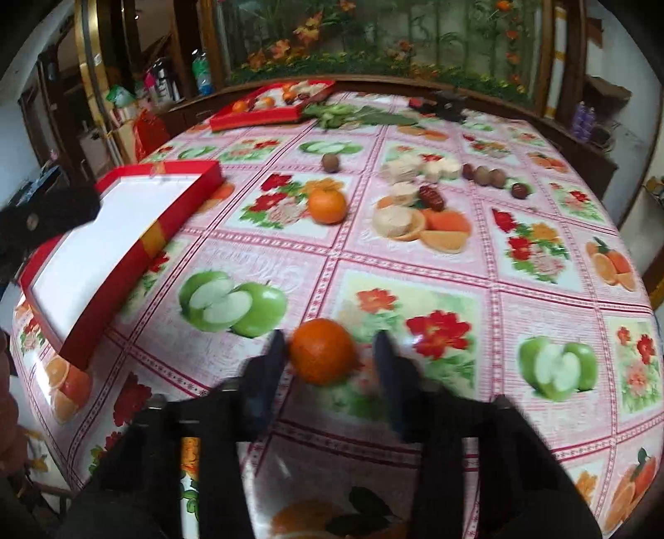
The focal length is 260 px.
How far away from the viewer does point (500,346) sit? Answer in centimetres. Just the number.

13.1

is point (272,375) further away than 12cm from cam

nope

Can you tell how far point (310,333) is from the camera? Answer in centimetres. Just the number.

11.6

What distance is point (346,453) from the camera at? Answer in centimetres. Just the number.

10.1

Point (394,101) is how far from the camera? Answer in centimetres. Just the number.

49.0

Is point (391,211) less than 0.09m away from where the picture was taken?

nope

